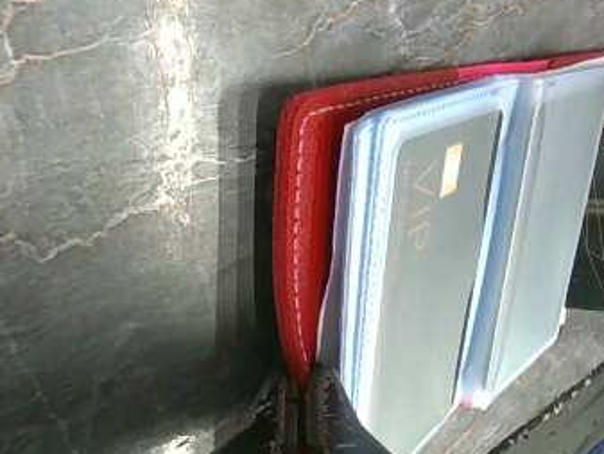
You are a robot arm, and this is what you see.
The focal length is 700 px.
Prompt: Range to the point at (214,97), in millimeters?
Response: 116 mm

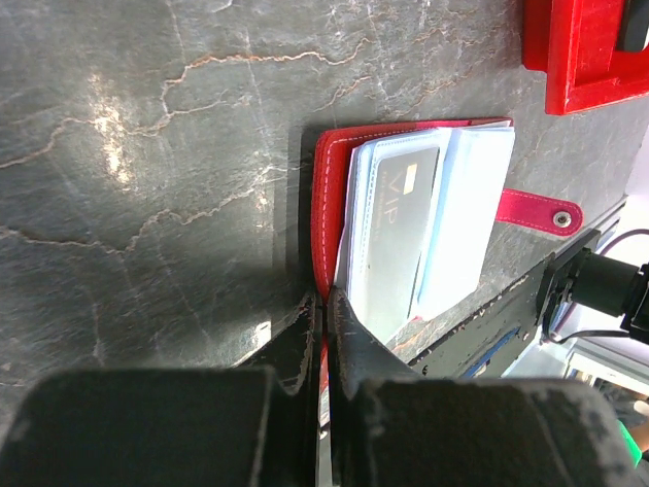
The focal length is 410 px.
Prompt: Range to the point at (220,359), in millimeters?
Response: 131 mm

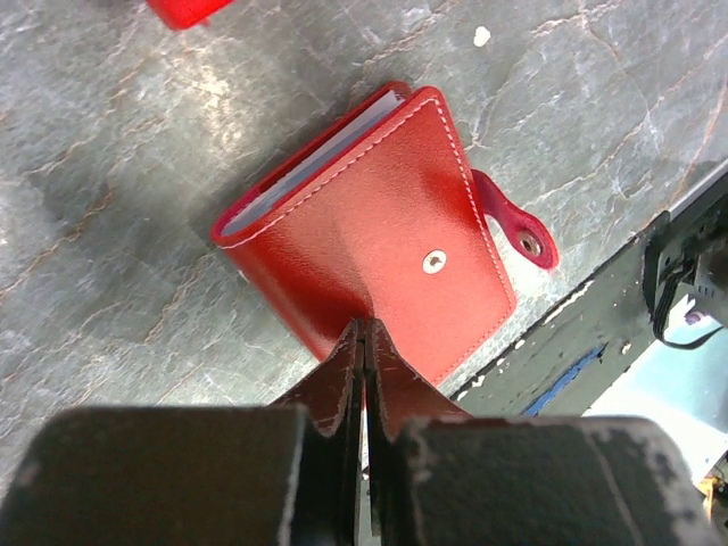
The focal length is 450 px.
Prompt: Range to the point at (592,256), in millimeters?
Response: 252 mm

